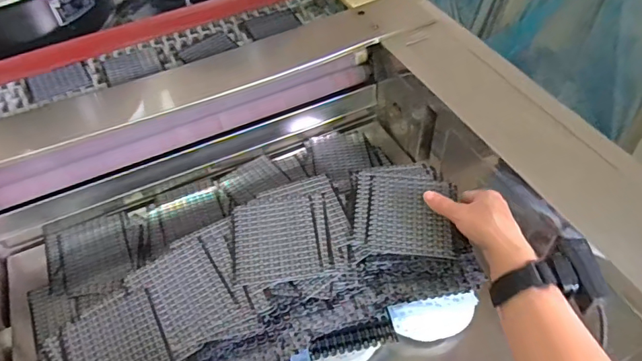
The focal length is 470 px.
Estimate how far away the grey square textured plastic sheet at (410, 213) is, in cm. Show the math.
Edge pixels: (366, 230), (454, 230)
Physical span ≈ 10.8 cm
Apparent span = 454 − 366 = 88 px
Distance = focal length × physical span / apparent span = 470 × 10.8 / 88 = 57.7 cm
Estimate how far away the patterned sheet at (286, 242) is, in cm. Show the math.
Edge pixels: (233, 253), (328, 253)
Physical span ≈ 11.5 cm
Apparent span = 328 − 233 = 95 px
Distance = focal length × physical span / apparent span = 470 × 11.5 / 95 = 56.9 cm
